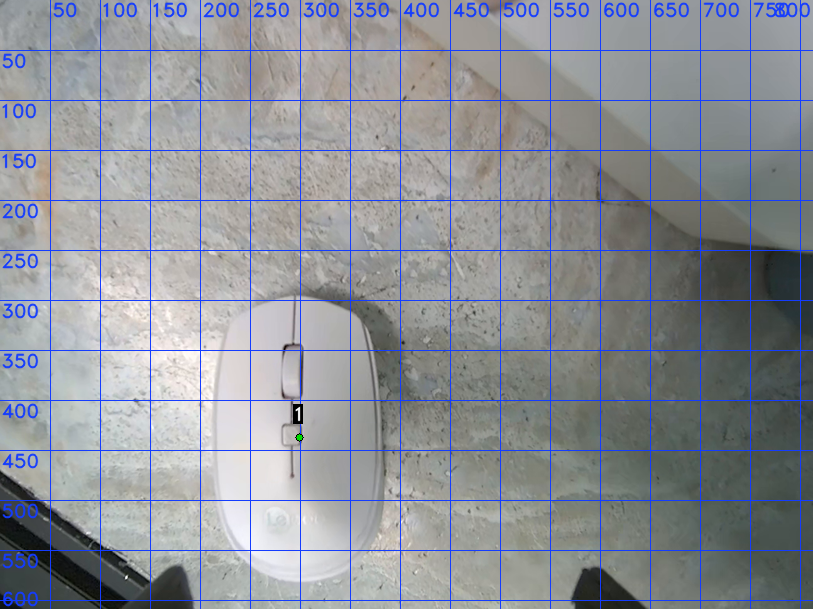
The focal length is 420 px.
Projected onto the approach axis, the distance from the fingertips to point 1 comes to 5.0 centimetres.
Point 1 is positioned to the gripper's left.
